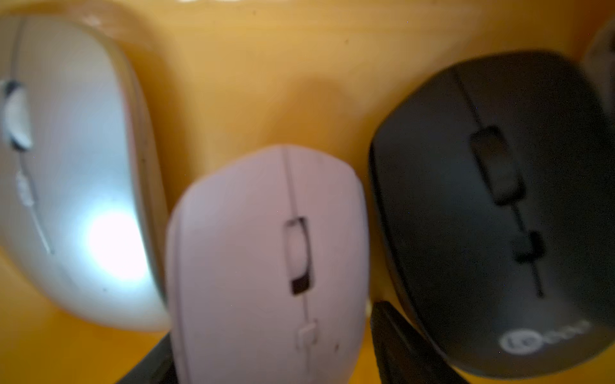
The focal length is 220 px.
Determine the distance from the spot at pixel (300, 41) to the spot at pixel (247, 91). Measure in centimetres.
2.4 cm
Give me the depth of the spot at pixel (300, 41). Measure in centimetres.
7.0 cm
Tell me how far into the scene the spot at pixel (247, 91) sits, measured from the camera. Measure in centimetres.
7.7 cm
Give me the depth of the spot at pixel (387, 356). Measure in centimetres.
8.3 cm
